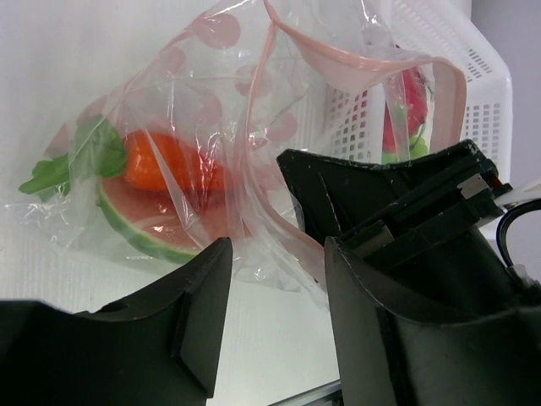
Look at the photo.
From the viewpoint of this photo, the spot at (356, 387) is 89 millimetres away.
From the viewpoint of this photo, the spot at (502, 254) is 153 millimetres away.
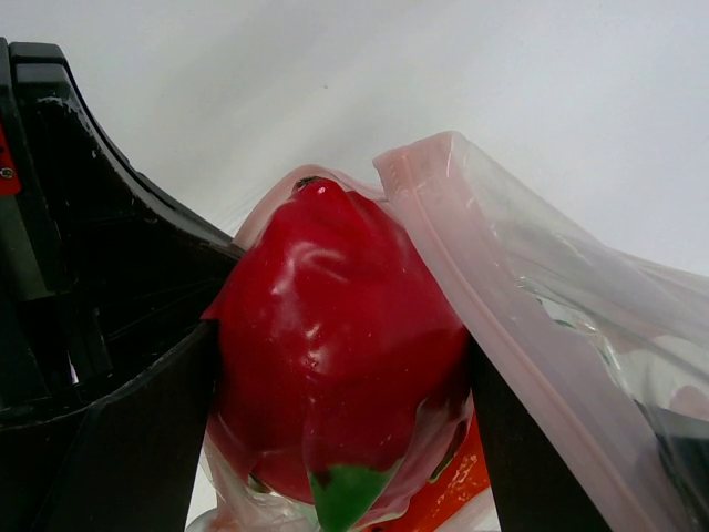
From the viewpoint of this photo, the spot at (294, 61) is 329 millimetres away.
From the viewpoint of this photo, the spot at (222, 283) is 160 millimetres away.
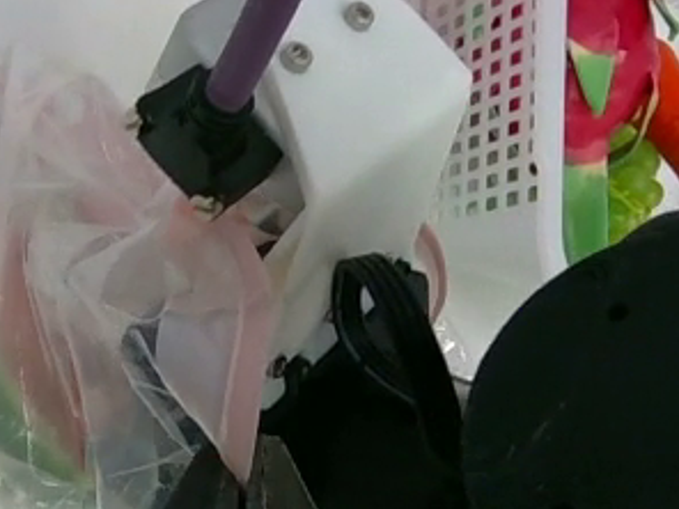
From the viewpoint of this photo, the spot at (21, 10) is 330 millimetres away.
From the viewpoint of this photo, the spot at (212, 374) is 141 millimetres away.
